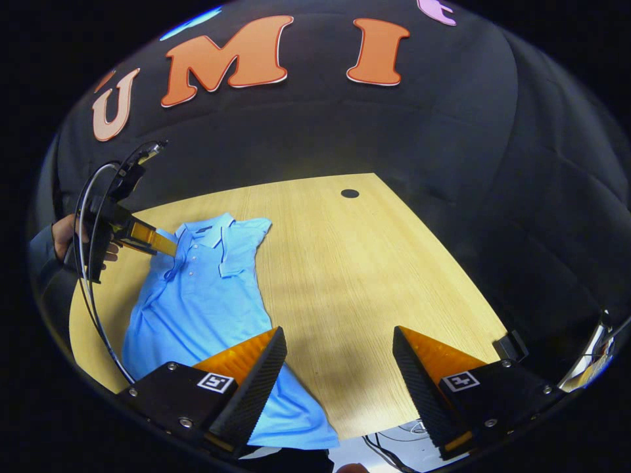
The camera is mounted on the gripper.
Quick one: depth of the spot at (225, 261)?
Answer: Roughly 14.7 in from the viewpoint.
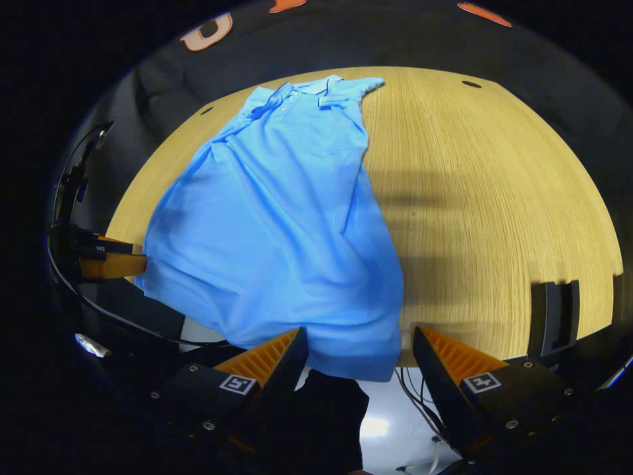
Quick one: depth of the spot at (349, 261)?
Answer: Roughly 6.0 in from the viewpoint.
